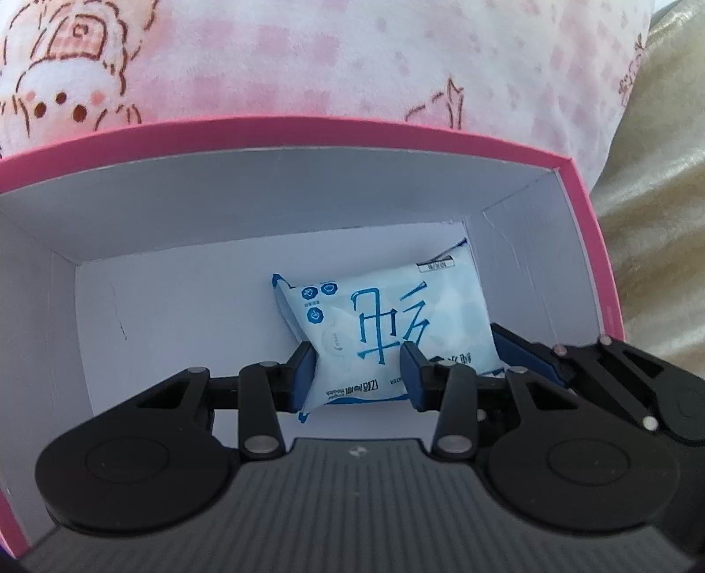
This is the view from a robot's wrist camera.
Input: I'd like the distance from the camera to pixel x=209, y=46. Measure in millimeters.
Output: 126mm
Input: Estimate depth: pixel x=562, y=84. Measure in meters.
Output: 0.192m
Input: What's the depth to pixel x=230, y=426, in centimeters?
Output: 16.5cm
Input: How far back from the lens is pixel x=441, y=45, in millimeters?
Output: 159mm
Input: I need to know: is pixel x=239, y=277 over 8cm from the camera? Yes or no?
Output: yes
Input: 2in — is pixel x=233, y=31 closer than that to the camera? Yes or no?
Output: no
